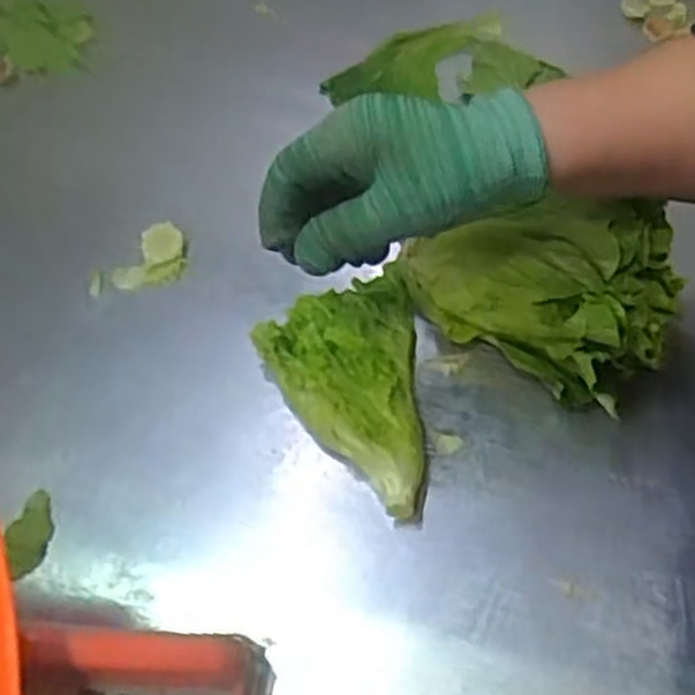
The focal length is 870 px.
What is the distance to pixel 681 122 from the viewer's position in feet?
1.22

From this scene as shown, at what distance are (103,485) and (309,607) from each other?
0.13m

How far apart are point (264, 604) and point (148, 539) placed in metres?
0.07

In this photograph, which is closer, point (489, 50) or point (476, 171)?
point (476, 171)

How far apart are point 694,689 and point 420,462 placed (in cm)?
17.5

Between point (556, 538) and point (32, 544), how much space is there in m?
0.28

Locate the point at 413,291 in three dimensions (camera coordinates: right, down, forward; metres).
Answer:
(0.040, -0.035, 0.524)

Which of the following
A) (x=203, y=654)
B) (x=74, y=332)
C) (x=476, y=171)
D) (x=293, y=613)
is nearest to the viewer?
(x=476, y=171)

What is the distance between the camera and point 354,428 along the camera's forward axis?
483 mm

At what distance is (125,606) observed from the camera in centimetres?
49.5

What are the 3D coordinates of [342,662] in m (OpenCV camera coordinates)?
(0.001, 0.155, 0.470)

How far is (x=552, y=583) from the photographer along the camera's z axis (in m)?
0.47

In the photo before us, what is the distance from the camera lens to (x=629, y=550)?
466 mm

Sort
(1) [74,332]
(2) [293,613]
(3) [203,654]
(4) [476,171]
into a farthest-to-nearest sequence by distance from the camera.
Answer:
(1) [74,332]
(2) [293,613]
(3) [203,654]
(4) [476,171]

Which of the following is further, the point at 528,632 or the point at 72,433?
the point at 72,433

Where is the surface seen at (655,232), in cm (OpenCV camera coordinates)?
(17.1, -6.3, 46.6)

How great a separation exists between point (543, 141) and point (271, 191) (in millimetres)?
119

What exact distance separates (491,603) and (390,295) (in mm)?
178

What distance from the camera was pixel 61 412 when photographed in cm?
53.9

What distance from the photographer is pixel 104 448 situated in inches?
20.86

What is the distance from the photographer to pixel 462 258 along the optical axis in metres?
0.49

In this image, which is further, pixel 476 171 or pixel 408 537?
pixel 408 537

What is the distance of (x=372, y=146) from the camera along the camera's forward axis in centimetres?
36.0
